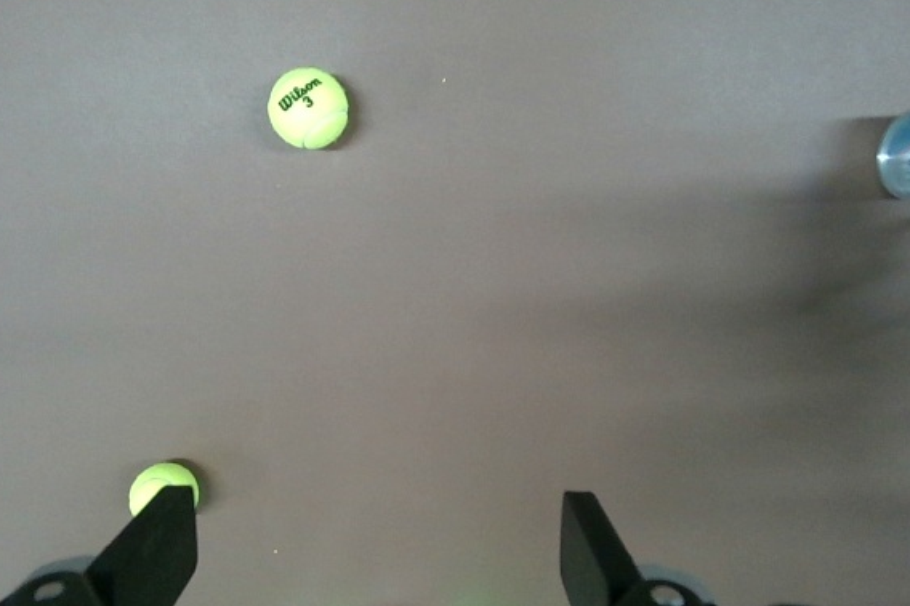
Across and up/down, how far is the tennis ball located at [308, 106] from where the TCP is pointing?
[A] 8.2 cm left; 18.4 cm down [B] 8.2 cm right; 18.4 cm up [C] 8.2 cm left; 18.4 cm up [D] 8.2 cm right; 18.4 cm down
[C] 8.2 cm left; 18.4 cm up
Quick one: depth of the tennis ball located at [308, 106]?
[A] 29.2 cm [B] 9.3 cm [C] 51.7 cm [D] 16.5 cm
[C] 51.7 cm
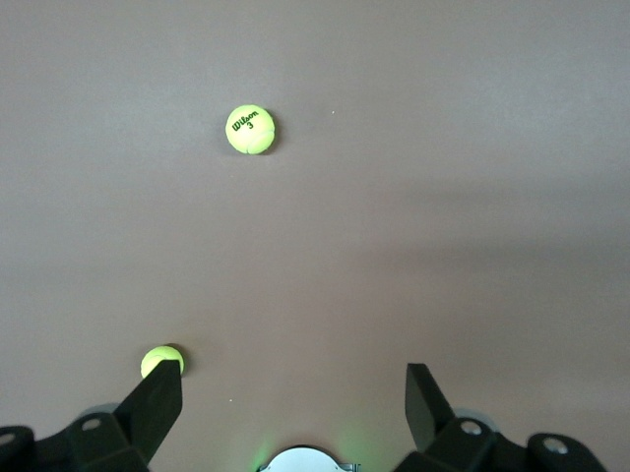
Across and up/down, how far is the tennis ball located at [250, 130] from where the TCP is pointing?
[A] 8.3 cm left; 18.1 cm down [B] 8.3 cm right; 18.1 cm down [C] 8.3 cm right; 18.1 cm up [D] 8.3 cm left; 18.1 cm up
[D] 8.3 cm left; 18.1 cm up
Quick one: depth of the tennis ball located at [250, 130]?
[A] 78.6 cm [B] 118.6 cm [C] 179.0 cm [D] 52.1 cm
[D] 52.1 cm
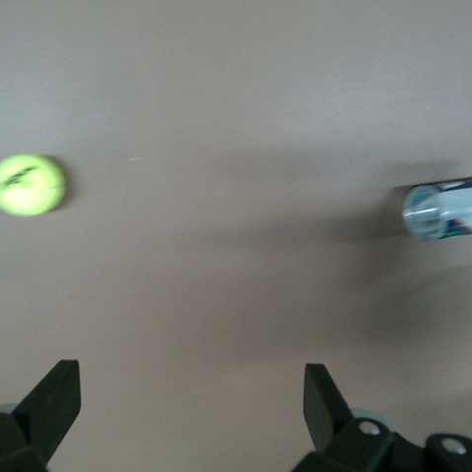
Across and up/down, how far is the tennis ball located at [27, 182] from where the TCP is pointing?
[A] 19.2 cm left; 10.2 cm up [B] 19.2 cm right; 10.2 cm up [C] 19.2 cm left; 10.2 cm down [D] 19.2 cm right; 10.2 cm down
[A] 19.2 cm left; 10.2 cm up
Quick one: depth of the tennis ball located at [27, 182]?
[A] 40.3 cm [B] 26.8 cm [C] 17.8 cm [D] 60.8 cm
[A] 40.3 cm
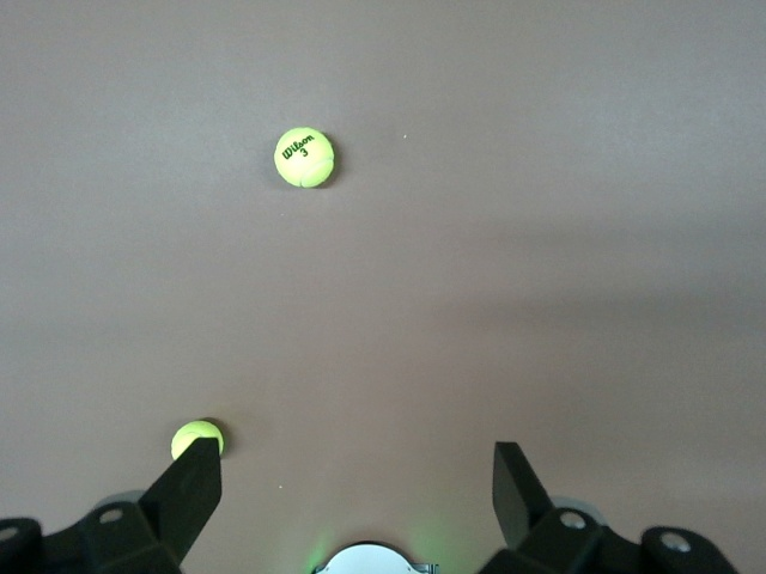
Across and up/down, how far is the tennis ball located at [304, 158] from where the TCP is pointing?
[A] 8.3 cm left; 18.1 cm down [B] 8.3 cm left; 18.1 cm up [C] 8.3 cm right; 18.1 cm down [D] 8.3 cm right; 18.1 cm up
[B] 8.3 cm left; 18.1 cm up
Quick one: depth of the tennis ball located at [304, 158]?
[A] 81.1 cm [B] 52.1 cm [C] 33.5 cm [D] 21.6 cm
[B] 52.1 cm
